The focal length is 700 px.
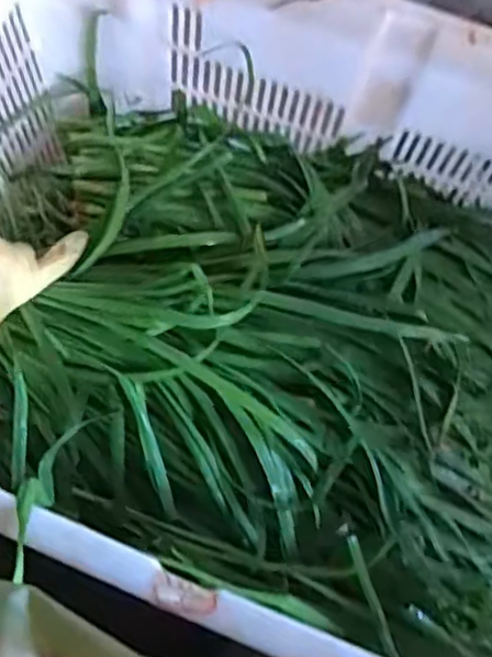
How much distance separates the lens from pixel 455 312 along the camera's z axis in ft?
2.117

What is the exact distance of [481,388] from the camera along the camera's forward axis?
2.087 feet

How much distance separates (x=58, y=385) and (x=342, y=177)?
0.342 metres

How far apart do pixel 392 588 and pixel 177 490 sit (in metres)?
0.189

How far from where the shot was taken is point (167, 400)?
21.38 inches

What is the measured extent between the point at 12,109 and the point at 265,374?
343mm

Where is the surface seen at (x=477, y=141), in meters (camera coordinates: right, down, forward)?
(0.196, -0.158, 0.637)

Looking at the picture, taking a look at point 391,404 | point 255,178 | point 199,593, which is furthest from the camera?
point 255,178

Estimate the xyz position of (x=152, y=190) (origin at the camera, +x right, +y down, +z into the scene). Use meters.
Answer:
(-0.087, -0.122, 0.637)

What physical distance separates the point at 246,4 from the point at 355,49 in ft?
0.314

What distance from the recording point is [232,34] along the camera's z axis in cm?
62.3

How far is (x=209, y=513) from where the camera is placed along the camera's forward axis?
564 mm

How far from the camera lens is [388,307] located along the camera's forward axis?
0.617m

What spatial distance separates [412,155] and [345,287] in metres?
0.149

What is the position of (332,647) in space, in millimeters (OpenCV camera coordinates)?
(48, 181, 384)

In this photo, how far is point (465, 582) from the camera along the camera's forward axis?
1.871 ft

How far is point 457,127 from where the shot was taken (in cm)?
63.2

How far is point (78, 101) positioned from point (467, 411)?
0.488m

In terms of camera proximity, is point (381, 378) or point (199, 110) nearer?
point (381, 378)

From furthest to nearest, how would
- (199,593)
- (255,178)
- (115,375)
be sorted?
(255,178) > (115,375) > (199,593)

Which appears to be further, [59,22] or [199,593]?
[59,22]

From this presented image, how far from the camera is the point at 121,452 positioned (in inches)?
21.92

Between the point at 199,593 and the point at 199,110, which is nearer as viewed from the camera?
the point at 199,593
